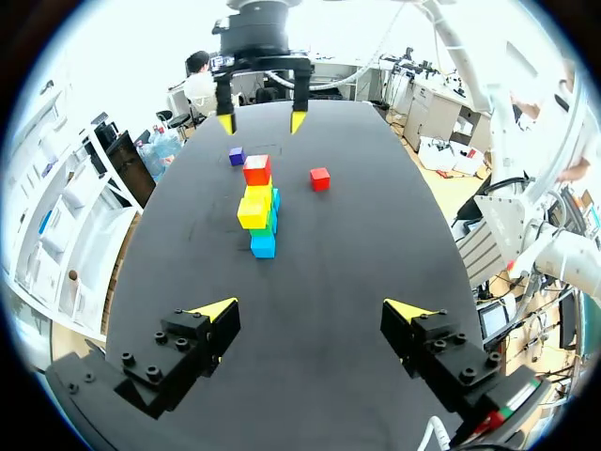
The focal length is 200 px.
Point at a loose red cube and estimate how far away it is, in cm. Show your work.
Location: (319, 178)
Edge pixels: (320, 167), (320, 192)
Size in pixels = 192 − 167 = 25 px
Physical size ≈ 4.8 cm
Distance from the camera = focal length × physical size / size in pixels = 200 × 4.8 / 25 = 38.4 cm
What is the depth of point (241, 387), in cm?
18.6
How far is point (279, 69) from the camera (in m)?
0.18
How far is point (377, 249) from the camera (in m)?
0.30
